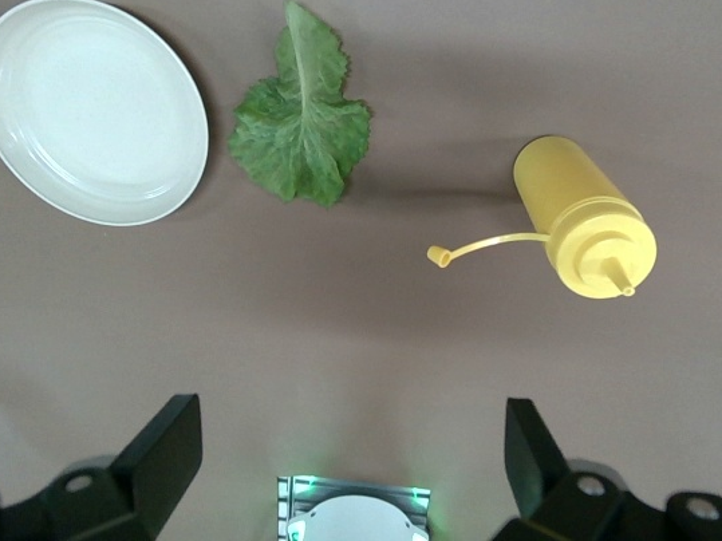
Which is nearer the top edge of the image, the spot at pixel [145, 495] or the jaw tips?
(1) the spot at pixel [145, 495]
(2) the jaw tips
(2) the jaw tips
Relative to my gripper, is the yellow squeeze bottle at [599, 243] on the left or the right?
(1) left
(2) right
(2) right
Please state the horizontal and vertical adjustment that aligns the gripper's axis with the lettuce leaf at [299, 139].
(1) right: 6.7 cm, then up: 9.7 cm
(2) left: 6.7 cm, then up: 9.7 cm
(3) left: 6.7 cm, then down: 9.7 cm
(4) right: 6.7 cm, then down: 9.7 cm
(2) left: 6.7 cm, then up: 9.7 cm
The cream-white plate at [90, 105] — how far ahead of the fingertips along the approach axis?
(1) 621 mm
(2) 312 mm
(2) 312 mm
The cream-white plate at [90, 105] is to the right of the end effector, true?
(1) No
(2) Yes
(1) No
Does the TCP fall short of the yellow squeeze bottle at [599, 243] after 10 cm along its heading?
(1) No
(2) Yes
(2) Yes
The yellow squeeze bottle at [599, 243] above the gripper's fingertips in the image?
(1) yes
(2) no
(1) yes
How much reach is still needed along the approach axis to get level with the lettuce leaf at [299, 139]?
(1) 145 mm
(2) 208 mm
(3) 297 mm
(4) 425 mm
(3) 297 mm
